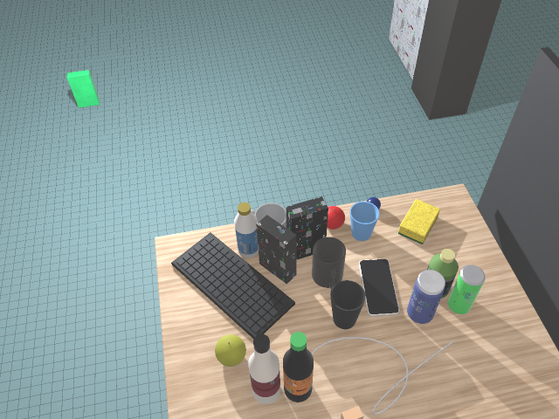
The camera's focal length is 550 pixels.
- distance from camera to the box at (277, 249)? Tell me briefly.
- About 1.25 m.
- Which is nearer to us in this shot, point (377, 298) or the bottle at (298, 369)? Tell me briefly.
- It looks like the bottle at (298, 369) is nearer.
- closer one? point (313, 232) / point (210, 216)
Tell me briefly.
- Point (313, 232) is in front.
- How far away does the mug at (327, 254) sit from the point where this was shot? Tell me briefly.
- The mug at (327, 254) sits about 1.35 m away.
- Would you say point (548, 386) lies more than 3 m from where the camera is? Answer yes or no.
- no
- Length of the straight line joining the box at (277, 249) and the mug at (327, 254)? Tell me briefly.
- It's about 0.16 m.
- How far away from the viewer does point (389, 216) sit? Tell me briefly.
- It's about 1.46 m away.
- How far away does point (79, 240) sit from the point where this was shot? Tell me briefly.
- 2.42 m or so.
